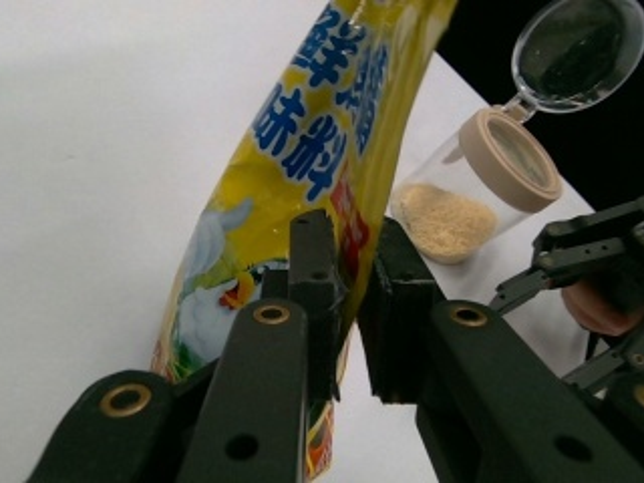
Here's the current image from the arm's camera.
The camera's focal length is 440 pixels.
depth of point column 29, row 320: 17.2 cm
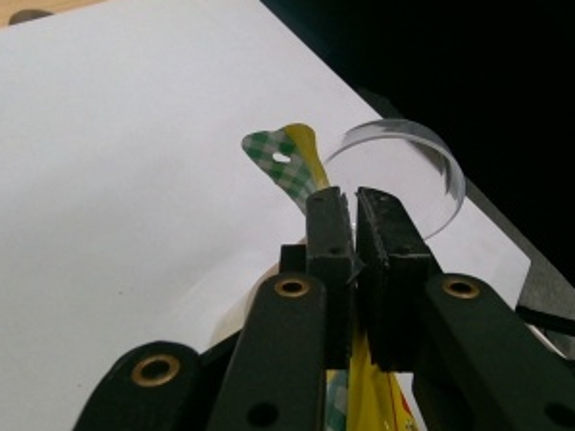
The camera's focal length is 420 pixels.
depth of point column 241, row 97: 41.6 cm
